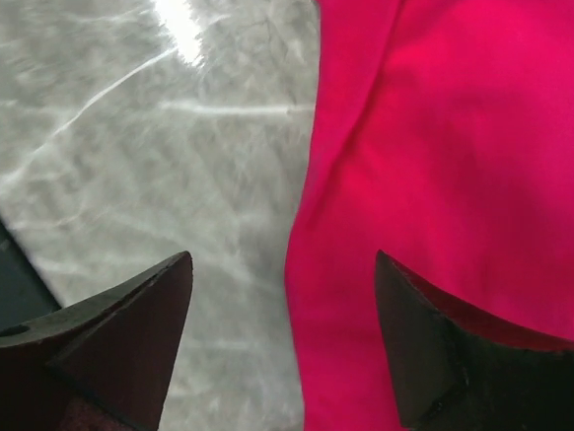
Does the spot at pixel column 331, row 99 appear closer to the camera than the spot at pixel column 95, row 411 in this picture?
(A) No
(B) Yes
(A)
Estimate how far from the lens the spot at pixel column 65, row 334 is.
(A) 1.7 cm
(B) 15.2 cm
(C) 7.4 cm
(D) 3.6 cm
(C)
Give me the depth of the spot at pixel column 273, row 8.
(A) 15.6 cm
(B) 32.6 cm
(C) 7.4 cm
(A)
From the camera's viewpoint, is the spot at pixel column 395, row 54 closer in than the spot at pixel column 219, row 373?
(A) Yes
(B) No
(A)
